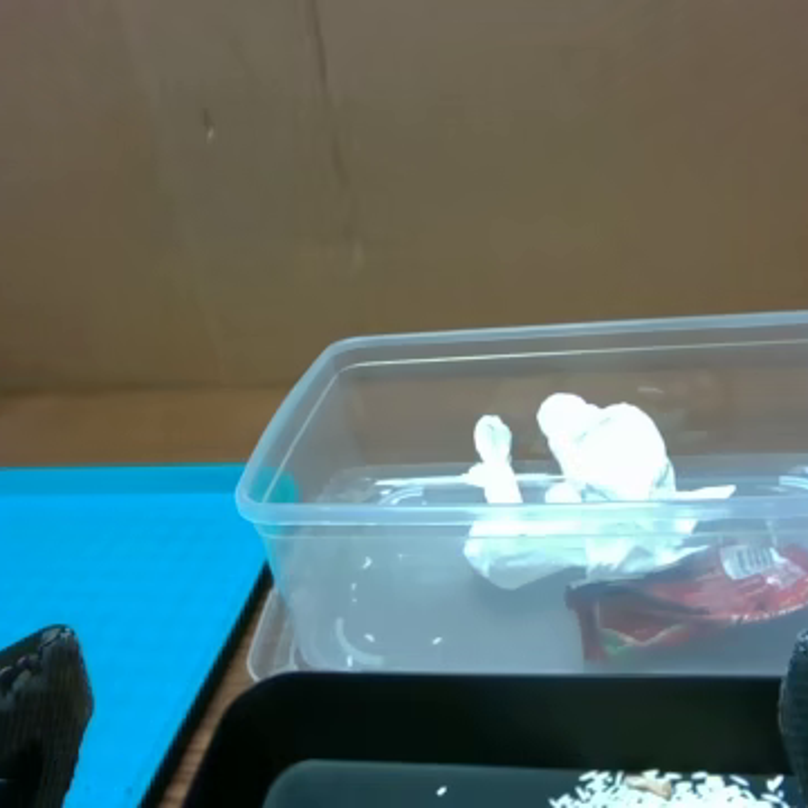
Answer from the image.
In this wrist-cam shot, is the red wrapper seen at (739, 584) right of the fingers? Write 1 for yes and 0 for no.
1
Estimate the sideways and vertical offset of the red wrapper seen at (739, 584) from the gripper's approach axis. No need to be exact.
12 cm to the right and 11 cm down
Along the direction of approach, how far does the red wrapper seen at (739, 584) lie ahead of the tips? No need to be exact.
15 cm
